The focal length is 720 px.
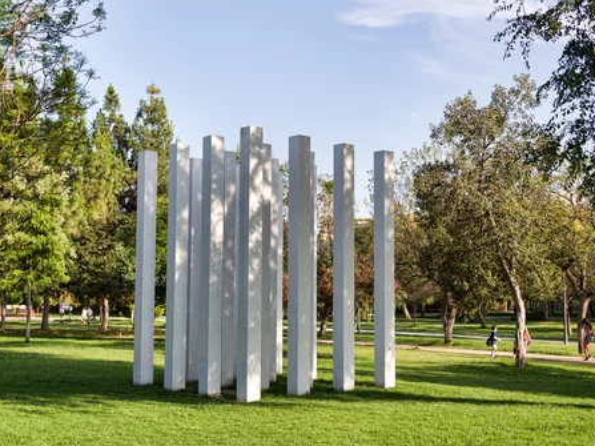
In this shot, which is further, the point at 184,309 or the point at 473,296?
the point at 473,296

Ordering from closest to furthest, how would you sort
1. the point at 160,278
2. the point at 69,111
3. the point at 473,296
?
the point at 69,111
the point at 473,296
the point at 160,278

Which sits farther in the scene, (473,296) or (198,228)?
(473,296)

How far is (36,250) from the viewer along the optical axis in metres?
30.8

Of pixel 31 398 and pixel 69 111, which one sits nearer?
pixel 31 398

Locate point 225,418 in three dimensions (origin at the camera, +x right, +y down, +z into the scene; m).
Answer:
(-1.22, 3.31, 12.20)

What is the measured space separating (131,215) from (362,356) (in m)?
23.1

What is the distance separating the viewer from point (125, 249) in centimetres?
4004

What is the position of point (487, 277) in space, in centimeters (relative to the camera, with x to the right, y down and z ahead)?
(573, 164, 2172)

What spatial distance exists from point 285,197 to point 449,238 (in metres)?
18.4

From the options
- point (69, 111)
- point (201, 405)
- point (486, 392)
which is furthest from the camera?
point (69, 111)

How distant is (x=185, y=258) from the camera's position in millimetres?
15931

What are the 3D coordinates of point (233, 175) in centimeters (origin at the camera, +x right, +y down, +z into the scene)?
(-146, -109, 1637)

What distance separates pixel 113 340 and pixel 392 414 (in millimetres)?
25743

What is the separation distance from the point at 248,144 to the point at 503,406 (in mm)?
7220

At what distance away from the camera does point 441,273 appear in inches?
973

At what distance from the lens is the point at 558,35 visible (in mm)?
14616

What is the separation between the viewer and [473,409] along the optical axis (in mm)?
13425

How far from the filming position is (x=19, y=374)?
18.5 m

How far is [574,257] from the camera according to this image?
89.6ft

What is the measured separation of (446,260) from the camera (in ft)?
74.5

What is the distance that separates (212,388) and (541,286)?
40.5 ft

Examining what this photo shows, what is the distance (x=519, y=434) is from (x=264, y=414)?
4.29 m
